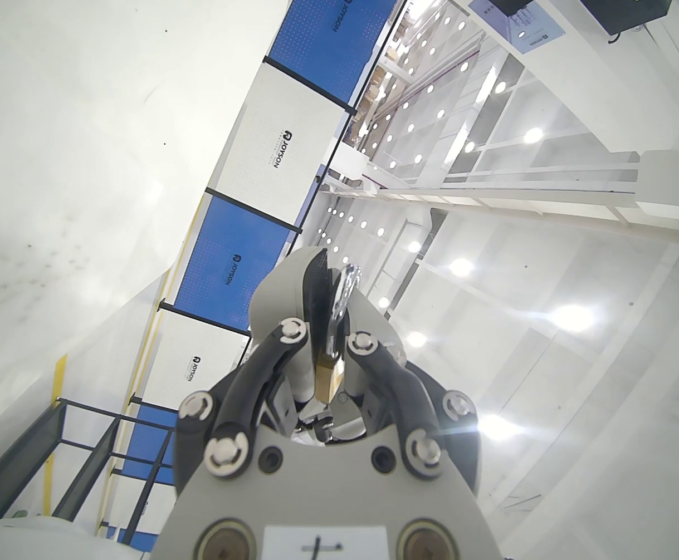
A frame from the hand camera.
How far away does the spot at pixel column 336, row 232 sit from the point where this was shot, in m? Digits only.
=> 7.975
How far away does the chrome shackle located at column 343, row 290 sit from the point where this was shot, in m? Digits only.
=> 0.118
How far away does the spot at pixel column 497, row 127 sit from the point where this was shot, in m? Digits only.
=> 4.899
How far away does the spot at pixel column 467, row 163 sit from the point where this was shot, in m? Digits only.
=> 5.362
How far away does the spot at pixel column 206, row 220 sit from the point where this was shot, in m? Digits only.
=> 2.929
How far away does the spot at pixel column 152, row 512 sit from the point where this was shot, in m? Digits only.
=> 3.853
